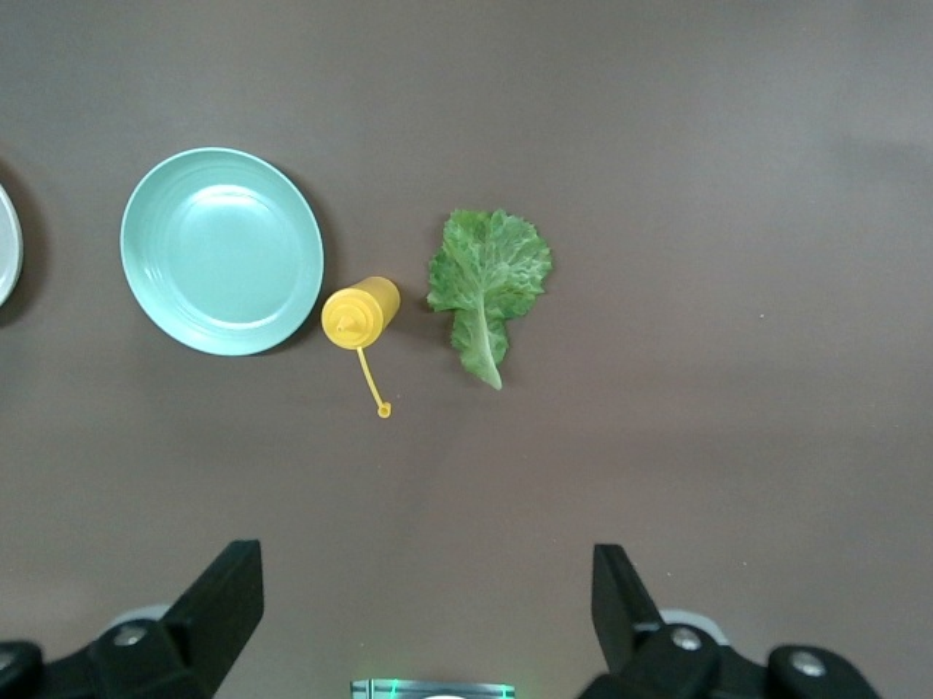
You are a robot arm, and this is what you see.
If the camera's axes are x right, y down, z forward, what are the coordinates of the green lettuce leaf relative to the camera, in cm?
1.7, -7.2, 54.7
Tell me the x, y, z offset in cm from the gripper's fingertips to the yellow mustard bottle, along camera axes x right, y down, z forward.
-7.2, -8.8, 26.0
